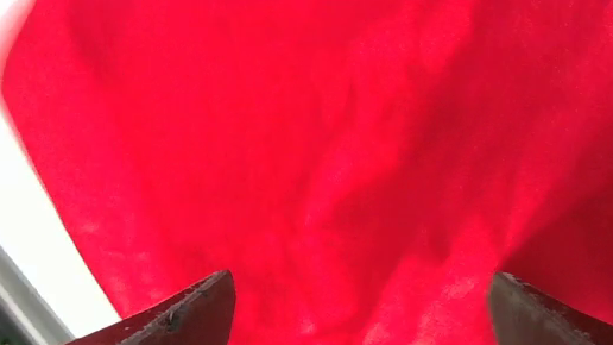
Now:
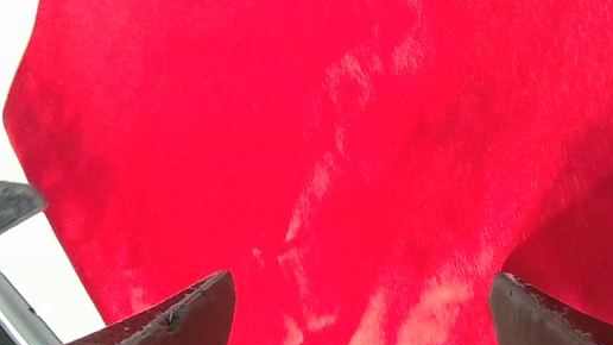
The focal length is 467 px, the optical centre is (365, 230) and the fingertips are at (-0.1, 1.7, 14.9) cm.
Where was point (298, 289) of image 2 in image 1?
[312, 280]
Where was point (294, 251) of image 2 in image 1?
[308, 242]
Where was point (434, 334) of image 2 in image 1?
[455, 327]
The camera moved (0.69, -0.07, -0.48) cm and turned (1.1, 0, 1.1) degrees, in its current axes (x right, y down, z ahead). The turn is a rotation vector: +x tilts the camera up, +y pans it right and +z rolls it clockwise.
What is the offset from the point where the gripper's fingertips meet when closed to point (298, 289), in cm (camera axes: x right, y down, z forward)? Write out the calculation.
Match in image 1: (312, 280)
Lens distortion: small
Without the rotation = (312, 280) rotated by (-1.1, 0, -1.1) degrees = (313, 290)
Parallax in x = 313 - 298 = 15 px
Pixels from centre = 313 - 365 = -52 px
Depth = (focal length × move right - pixels from centre × move ahead) / parallax = (467 × 0.69 - (-52) × (-0.48)) / 15 = (322.23 - 24.96) / 15 = 297.27 / 15 = 19.8 cm
Right of the camera = (x - centre x) × depth / focal length = (298 - 365) × 19.8 / 467 = -2.8 cm
Down from the camera = (y - centre y) × depth / focal length = (289 - 230) × 19.8 / 467 = 2.5 cm
Offset = (right, down, depth) - fingertips = (-2.8, 2.5, 19.8) - (-0.1, 1.7, 14.9) = (-2.7, 0.8, 4.9) cm
Between the fingers? no
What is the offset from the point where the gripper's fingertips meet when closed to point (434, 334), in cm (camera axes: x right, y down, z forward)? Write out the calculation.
Match in image 1: (455, 327)
Lens distortion: small
Without the rotation = (455, 327) rotated by (-1.1, 0, -1.1) degrees = (457, 335)
Parallax in x = 457 - 434 = 23 px
Pixels from centre = 457 - 365 = 92 px
Depth = (focal length × move right - pixels from centre × move ahead) / parallax = (467 × 0.69 - 92 × (-0.48)) / 23 = (322.23 - (-44.16)) / 23 = 366.39 / 23 = 15.9 cm
Right of the camera = (x - centre x) × depth / focal length = (434 - 365) × 15.9 / 467 = 2.3 cm
Down from the camera = (y - centre y) × depth / focal length = (334 - 230) × 15.9 / 467 = 3.5 cm
Offset = (right, down, depth) - fingertips = (2.3, 3.5, 15.9) - (-0.1, 1.7, 14.9) = (2.4, 1.8, 1.0) cm
Between the fingers? no
